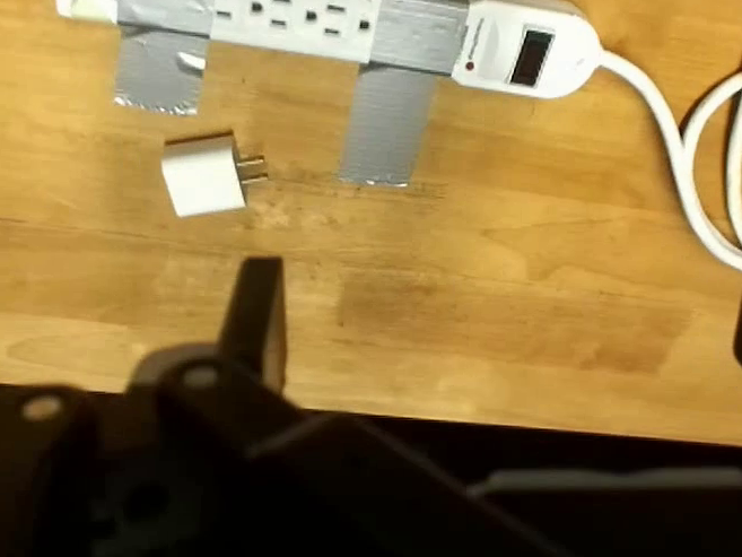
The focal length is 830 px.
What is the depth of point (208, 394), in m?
0.109
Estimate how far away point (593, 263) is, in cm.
58.7
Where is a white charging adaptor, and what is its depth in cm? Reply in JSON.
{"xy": [203, 175], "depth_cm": 50.4}
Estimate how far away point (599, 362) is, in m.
0.646
